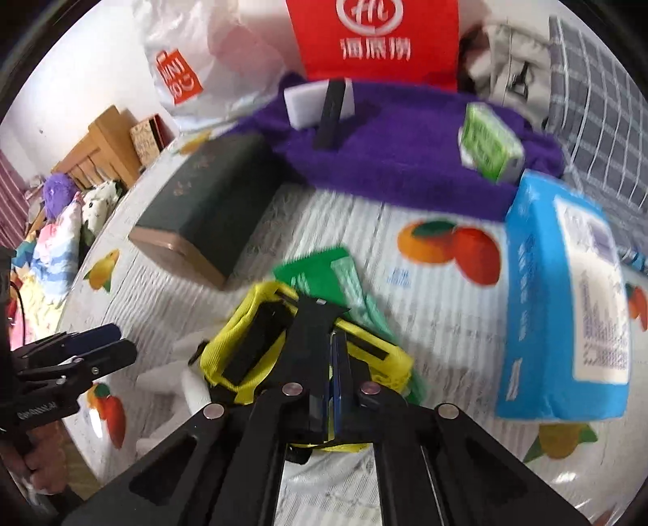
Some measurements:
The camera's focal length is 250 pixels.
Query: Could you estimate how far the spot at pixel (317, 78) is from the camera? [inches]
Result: Roughly 11.5 inches from the viewpoint.
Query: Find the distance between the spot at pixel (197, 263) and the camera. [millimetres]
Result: The depth is 147 millimetres.
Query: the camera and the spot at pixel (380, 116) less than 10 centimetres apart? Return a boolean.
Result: false
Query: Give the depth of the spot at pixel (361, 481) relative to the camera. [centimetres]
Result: It's about 10.5 centimetres away.
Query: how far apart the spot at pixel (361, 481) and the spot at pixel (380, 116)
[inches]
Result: About 14.2 inches apart.
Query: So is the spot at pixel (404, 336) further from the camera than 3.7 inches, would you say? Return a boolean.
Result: true
